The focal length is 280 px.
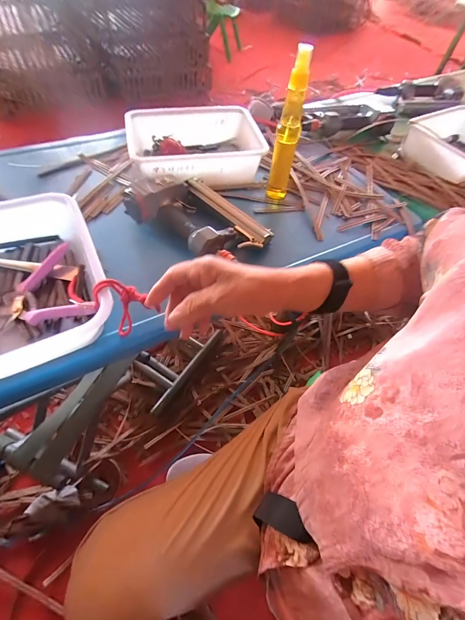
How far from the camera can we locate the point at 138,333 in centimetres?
40.5

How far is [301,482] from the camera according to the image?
26.3cm

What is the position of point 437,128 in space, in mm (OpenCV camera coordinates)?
(589, -521, 823)

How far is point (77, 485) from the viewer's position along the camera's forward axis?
0.664 metres

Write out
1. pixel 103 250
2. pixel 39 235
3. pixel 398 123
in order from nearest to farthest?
pixel 39 235 < pixel 103 250 < pixel 398 123

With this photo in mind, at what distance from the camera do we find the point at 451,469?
0.490 feet

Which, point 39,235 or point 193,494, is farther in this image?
point 39,235

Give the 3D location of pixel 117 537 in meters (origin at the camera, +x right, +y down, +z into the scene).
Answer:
(-0.142, 0.281, 0.342)

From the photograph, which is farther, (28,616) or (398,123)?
(398,123)

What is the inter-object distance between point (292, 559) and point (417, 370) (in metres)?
0.232

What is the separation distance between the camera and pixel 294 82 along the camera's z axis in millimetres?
455

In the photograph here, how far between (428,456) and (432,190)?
2.476ft

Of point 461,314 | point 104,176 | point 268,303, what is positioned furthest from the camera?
point 104,176

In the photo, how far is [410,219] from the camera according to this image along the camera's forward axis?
590 mm

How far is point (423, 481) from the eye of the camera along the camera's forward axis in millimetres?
162

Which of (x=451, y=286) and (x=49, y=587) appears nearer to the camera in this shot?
(x=451, y=286)

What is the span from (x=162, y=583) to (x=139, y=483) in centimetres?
45.1

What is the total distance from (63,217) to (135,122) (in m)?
0.296

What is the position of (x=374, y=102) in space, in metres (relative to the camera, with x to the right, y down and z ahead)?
(0.500, -0.729, 1.012)

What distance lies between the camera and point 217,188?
0.606 metres

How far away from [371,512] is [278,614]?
231 mm

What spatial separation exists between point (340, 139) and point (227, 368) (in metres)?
0.726

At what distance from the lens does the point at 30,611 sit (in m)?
0.581
